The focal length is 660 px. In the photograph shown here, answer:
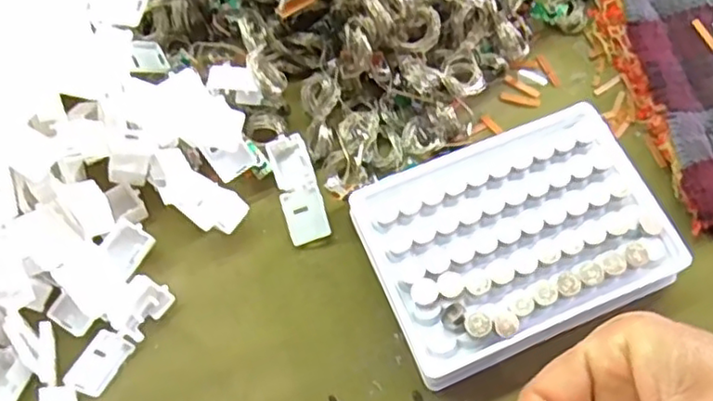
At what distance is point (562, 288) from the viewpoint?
276 millimetres

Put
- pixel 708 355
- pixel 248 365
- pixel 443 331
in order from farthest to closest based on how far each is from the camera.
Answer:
pixel 248 365 > pixel 443 331 > pixel 708 355

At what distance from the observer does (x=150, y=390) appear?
30.3 cm

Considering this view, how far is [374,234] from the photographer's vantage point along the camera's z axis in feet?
0.975

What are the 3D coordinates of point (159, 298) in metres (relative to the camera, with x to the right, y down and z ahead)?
(-0.092, 0.046, 0.315)

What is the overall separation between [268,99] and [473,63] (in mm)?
108

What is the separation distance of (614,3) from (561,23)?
3.0 centimetres

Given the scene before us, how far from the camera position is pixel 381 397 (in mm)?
293

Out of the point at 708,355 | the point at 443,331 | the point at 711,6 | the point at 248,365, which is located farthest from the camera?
the point at 711,6

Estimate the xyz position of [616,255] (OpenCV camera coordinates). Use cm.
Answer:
(11.5, 2.4, 28.1)

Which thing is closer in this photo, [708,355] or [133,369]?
[708,355]

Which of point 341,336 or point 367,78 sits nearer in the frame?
point 341,336

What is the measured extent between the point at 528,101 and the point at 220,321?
0.198 m

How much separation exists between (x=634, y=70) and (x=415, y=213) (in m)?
0.153

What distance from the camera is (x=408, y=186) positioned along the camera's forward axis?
0.308m

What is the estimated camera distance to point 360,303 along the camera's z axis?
313mm

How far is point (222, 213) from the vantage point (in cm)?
32.0

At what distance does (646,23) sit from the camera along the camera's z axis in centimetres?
35.0

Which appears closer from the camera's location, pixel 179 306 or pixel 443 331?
pixel 443 331

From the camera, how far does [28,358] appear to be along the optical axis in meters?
0.294

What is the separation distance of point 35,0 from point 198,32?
0.268 feet

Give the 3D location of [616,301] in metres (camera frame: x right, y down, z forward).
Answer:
(0.117, 0.045, 0.287)

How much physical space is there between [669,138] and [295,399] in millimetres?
222
